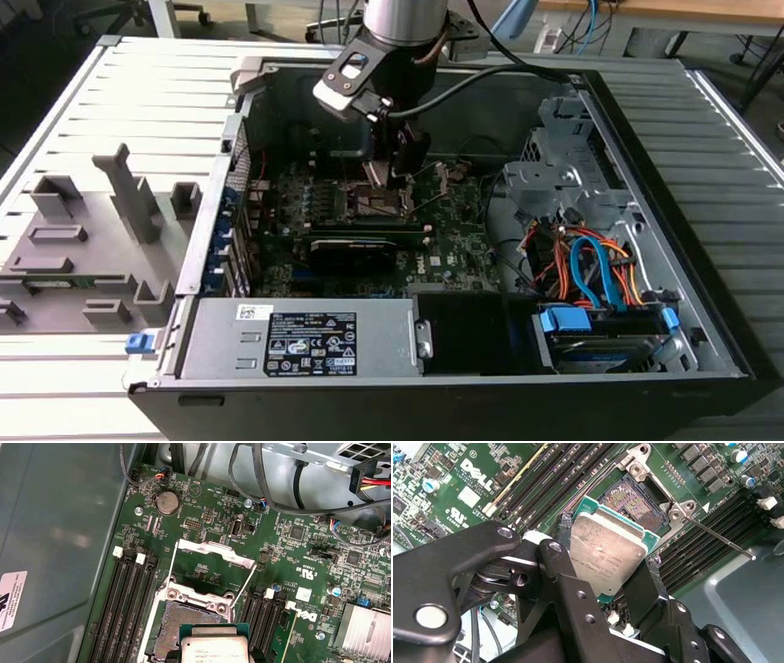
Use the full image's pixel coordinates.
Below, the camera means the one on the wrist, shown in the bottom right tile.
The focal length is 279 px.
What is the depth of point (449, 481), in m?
0.20
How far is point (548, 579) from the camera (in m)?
0.10
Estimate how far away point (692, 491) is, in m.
0.20
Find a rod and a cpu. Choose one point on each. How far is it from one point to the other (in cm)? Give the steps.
Rod: pixel (725, 540), depth ~ 22.1 cm
Cpu: pixel (609, 549), depth ~ 14.7 cm
Difference in the image plane ~ 10.0 cm
Depth difference = 22.1 - 14.7 = 7.4 cm
Straight-line distance = sqrt(difference in the image plane**2 + depth difference**2) = sqrt(10.0**2 + 7.4**2) = 12.4 cm
